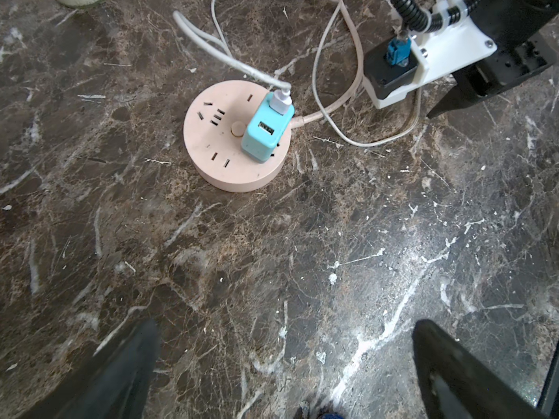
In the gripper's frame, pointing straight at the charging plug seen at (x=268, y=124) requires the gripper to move up.
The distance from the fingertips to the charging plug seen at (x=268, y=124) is 14.1 cm.
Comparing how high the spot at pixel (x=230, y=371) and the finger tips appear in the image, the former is lower.
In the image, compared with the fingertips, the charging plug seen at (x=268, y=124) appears higher.
